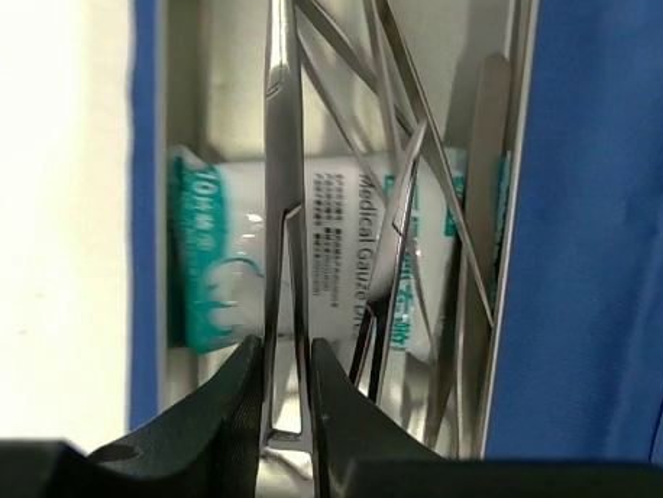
- The spot at 542,281 — depth (centimeters)?
- 16.5 centimeters.
- What distance is the spot at 604,193 from the camera at (centimeters)?
- 16.0 centimeters.
- I need the actual distance from the spot at 107,209 to the spot at 621,186, not the on-screen one. (Unit: centimeters)
- 15.3 centimeters.
- How far does the spot at 621,186 lie from the point of view of this shot (centimeters)?
- 15.9 centimeters.
- How far apart are the spot at 604,193 and the spot at 513,230 in real space, point to point (centimeters)?
- 2.6 centimeters.
- In the actual world, the spot at 442,48 is how far from the spot at 157,311 (centimeters)?
- 11.4 centimeters.
